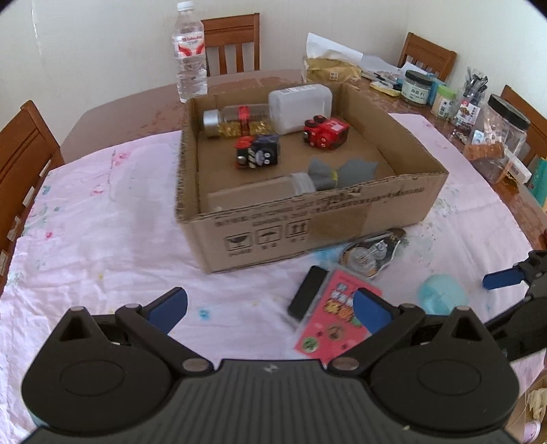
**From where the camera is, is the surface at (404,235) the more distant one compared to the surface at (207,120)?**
no

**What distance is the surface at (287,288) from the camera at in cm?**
21.8

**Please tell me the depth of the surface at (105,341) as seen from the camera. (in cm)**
6.2

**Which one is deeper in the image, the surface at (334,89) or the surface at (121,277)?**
surface at (334,89)

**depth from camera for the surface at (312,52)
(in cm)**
47.3

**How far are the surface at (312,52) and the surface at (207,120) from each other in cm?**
36.0

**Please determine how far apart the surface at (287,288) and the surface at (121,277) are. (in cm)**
16.1

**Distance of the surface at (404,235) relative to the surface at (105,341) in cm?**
26.6

